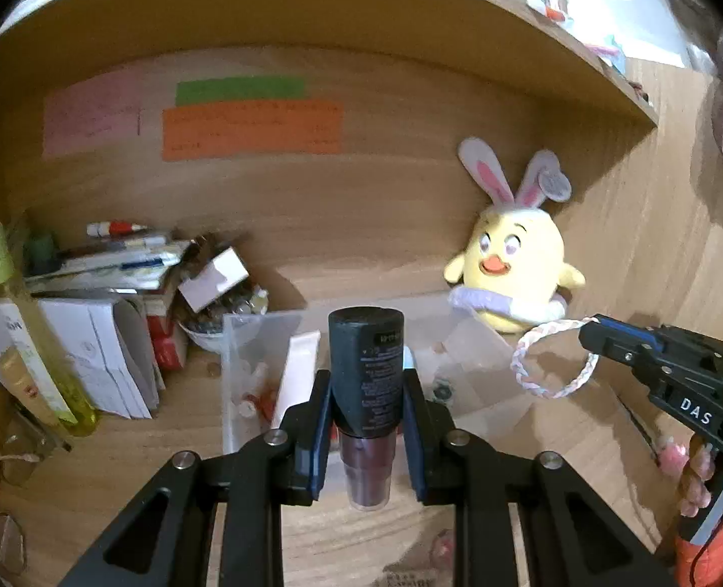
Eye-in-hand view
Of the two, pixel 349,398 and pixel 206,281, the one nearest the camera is pixel 349,398.
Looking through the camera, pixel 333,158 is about 342 mm away.
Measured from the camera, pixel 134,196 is 272 mm away.
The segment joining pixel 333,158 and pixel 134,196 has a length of 243 mm.
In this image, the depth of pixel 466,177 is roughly 413 mm.
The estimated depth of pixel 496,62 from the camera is 236 mm.
